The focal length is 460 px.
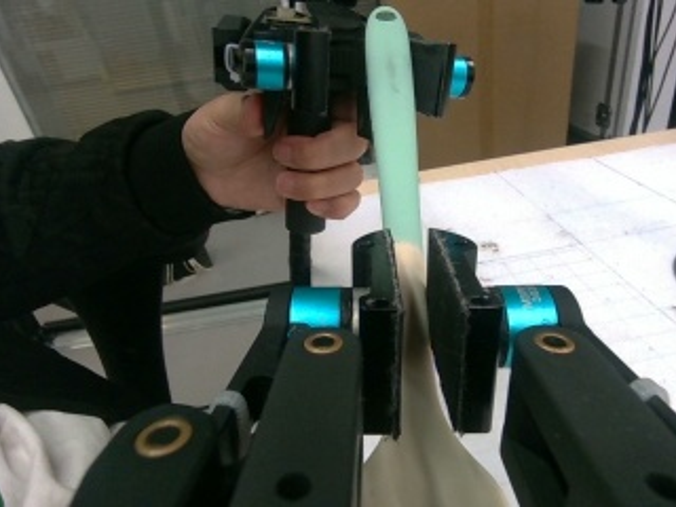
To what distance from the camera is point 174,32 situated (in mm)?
2281

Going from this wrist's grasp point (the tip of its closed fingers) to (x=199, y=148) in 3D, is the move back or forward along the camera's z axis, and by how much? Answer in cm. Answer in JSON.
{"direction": "forward", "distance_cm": 17.7}

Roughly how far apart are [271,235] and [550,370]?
6.649 ft

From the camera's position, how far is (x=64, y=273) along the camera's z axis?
0.360 meters

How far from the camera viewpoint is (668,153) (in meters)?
0.560

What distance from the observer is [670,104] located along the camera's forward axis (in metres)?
1.340

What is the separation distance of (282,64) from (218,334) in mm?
1402

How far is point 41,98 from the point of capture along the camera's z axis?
2409mm

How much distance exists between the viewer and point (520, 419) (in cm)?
6.9

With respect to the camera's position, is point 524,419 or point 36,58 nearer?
point 524,419

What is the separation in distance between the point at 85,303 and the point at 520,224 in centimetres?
44.5

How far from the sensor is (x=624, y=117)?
6.541 feet

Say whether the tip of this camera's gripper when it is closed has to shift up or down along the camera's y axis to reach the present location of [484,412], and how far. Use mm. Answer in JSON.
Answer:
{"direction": "down", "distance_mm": 21}

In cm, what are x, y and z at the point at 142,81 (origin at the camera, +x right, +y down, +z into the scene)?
(-98.8, -87.4, 237.6)

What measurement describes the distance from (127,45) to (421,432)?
8.763 feet

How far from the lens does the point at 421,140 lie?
2.024 metres

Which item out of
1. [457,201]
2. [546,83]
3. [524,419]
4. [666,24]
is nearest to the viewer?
[524,419]

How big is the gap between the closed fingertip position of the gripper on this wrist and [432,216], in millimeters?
403

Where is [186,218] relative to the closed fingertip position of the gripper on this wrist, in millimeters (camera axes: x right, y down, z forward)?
(-122, -31, 221)

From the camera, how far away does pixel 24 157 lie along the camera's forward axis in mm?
339

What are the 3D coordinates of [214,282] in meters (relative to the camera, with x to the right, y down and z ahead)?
(-0.470, 0.110, 1.788)

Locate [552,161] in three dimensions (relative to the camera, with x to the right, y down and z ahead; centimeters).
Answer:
(28.5, -12.2, 59.2)

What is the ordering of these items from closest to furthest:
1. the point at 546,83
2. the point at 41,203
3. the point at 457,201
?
the point at 41,203, the point at 457,201, the point at 546,83

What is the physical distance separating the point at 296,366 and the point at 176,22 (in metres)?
2.594

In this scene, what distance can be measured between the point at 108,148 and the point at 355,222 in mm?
272

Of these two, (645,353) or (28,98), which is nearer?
(645,353)

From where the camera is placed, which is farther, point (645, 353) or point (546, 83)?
point (546, 83)
